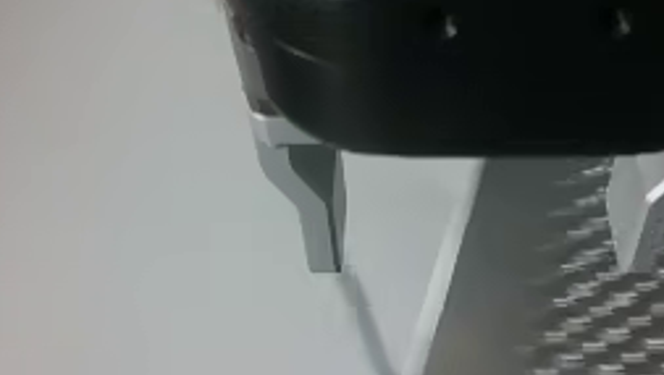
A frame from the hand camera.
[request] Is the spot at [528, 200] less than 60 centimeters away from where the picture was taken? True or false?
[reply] true
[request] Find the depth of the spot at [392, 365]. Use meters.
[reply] 0.396 meters
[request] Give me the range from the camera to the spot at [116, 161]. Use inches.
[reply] 18.5 inches
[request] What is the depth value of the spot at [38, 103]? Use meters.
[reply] 0.493 meters
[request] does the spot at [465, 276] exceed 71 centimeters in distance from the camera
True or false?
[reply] false
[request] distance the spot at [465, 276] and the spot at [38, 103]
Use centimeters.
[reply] 27.1 centimeters
